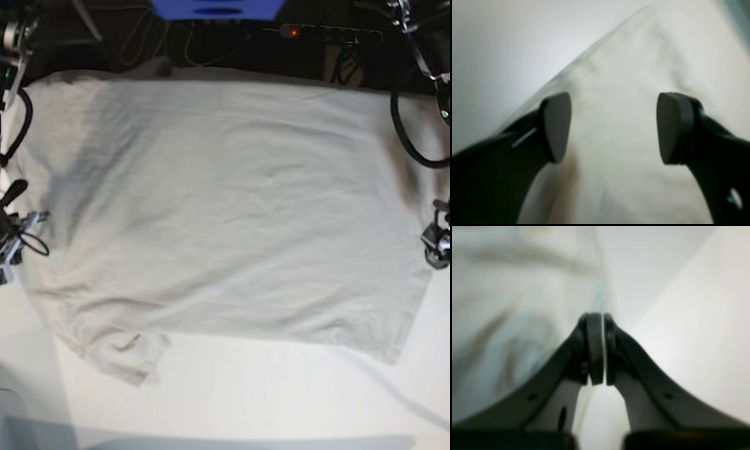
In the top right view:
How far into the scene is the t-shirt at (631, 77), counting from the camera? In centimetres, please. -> Somewhere near 23.8 centimetres.
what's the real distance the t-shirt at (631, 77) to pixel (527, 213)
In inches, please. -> Around 7.8 inches.
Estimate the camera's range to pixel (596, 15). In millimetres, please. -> It's 232 millimetres away.
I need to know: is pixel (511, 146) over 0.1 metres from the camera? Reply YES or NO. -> NO
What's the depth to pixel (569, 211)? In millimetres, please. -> It's about 176 millimetres away.
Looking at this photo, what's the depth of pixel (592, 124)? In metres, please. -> About 0.201 metres.
